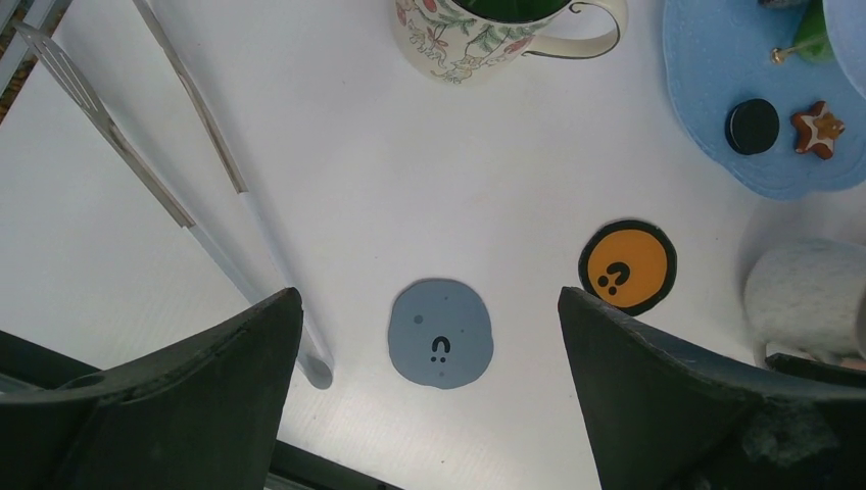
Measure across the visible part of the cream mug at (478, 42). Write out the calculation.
Real size: about 15.0 cm
Endpoints: (397, 42), (618, 42)
Apparent size = 618 - 397 = 221 px
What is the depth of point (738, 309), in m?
0.395
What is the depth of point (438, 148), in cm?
33.6
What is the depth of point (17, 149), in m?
0.283
